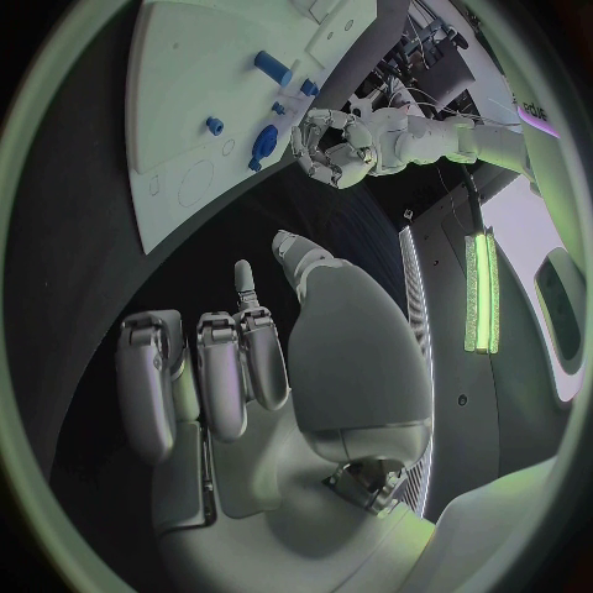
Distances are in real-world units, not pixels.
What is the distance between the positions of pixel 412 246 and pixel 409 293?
829 mm

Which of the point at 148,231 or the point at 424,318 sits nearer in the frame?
the point at 148,231

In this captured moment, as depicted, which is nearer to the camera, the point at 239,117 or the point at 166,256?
the point at 239,117

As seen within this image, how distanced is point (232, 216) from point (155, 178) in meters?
0.28

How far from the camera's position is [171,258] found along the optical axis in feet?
0.86

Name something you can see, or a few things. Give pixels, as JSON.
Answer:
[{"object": "bright green strip light", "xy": [479, 295]}]

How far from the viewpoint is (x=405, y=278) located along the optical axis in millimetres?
2231

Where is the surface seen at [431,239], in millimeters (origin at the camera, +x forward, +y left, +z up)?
(2115, -2290, 746)

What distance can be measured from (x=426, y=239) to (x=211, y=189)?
3.16m

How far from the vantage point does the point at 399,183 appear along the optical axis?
228.6cm

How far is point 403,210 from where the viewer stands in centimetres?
254.3

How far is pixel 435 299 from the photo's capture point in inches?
67.94

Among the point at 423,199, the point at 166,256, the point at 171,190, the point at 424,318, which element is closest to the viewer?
the point at 171,190

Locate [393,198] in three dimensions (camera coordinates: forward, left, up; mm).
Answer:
(2460, -1798, 1390)

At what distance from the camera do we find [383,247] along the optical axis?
190.4cm

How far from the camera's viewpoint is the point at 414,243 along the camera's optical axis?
2384mm

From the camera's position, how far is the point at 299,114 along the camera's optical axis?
0.967 feet

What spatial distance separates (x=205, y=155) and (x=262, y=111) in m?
0.11
